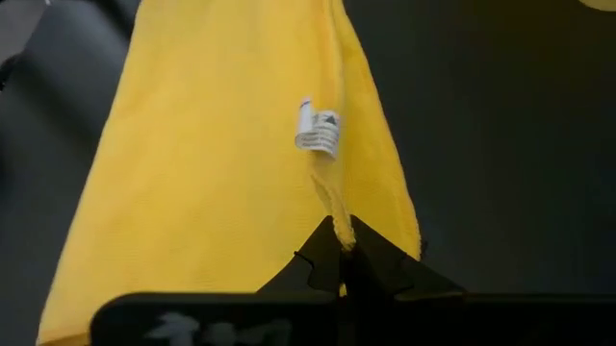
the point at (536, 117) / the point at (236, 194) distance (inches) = 6.3
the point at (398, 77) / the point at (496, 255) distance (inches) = 4.5
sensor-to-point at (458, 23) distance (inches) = 7.9
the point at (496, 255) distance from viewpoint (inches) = 5.0
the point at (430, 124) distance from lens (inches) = 6.6
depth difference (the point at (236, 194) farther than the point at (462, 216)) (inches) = 1.3
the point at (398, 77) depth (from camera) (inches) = 7.6
